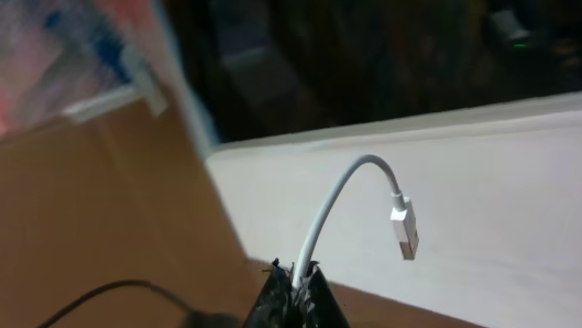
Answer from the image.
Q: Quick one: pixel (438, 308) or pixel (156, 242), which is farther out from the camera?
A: Pixel (156, 242)
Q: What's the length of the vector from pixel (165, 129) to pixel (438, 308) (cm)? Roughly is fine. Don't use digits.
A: Eighty-three centimetres
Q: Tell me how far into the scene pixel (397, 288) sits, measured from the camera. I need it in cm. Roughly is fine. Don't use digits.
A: Seventy-three centimetres
